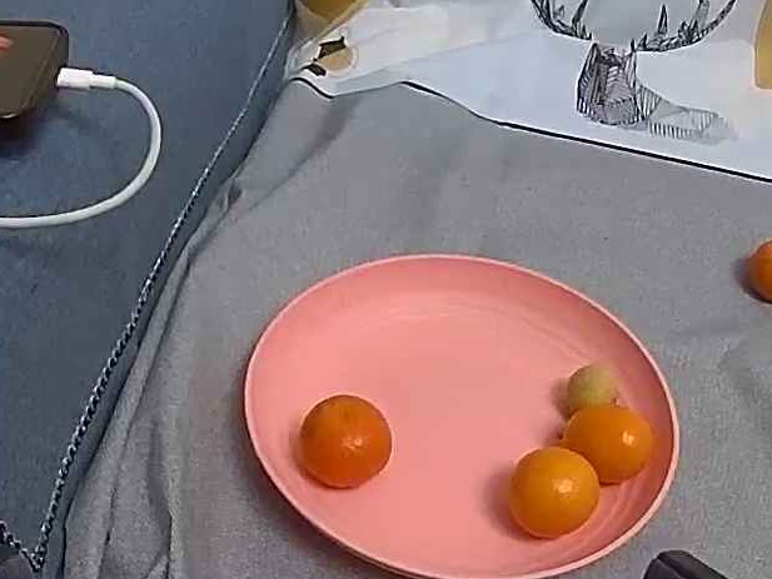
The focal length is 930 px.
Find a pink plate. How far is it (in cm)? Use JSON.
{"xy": [433, 312], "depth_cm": 48.8}
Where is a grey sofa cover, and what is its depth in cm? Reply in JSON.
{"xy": [496, 174], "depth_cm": 59.9}
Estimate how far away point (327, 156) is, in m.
0.584
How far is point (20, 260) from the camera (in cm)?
32.7
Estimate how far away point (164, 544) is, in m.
0.368
